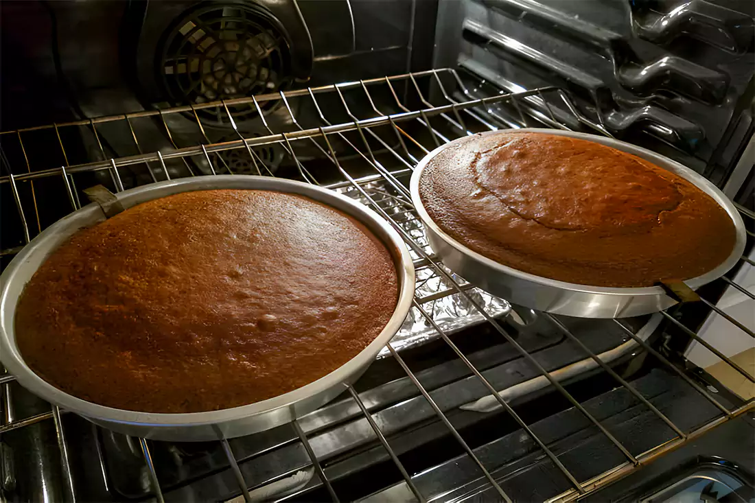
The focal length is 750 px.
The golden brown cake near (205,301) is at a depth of 43.0 centimetres.
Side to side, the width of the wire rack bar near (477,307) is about 0.3 centimetres.
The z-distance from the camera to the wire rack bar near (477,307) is 47.6 centimetres.
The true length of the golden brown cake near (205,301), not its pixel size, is 22.1 centimetres.
